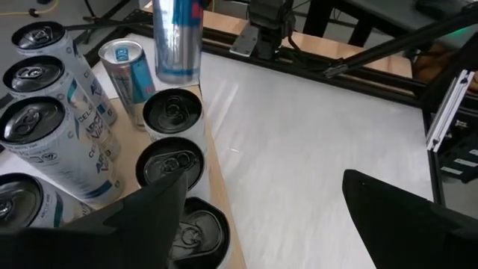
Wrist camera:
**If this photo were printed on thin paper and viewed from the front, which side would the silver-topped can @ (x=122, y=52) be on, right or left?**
left

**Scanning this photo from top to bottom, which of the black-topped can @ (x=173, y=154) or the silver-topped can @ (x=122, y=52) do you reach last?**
the black-topped can

